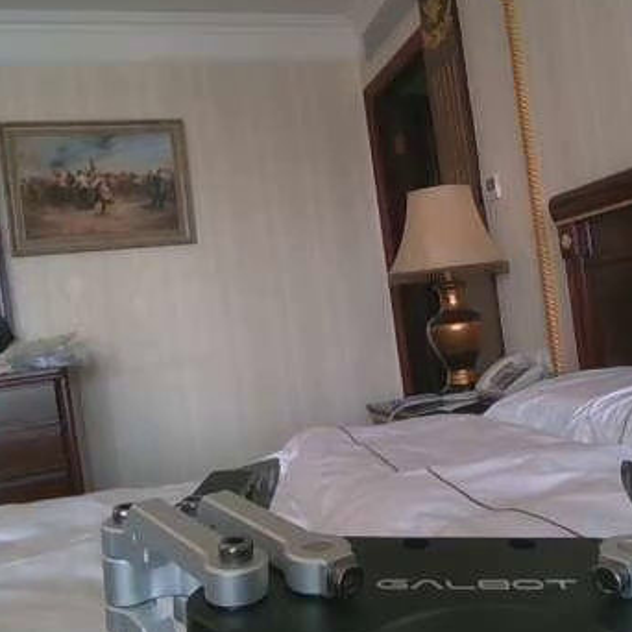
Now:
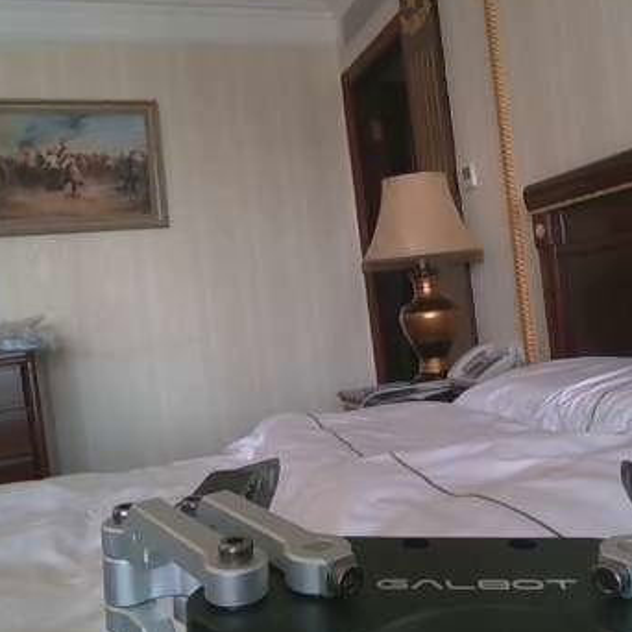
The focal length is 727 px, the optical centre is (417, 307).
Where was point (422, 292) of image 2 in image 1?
[448, 304]
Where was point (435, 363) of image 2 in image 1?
[462, 374]
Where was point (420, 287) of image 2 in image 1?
[446, 299]
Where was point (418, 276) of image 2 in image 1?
[444, 288]
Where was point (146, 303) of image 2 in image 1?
[175, 319]
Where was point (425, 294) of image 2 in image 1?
[452, 306]
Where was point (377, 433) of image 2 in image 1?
[411, 447]
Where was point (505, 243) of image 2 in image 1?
[531, 253]
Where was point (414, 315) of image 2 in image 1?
[441, 326]
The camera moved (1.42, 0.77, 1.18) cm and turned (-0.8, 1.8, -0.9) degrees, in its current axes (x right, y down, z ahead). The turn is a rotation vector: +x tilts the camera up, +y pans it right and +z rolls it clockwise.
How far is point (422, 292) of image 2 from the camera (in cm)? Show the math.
In image 1: (448, 304)
Lens distortion: small
Without the rotation = (448, 304) rotated by (0.8, -1.8, 0.9) degrees = (425, 294)
Shift in x = 425 - 422 = 3 px, too small to triangulate
Estimated depth ≈ 257.7 cm
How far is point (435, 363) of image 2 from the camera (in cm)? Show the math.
In image 1: (462, 374)
Lens distortion: small
Without the rotation = (462, 374) rotated by (0.8, -1.8, 0.9) degrees = (438, 364)
Shift in x = 438 - 435 = 3 px, too small to triangulate
Estimated depth ≈ 256.9 cm
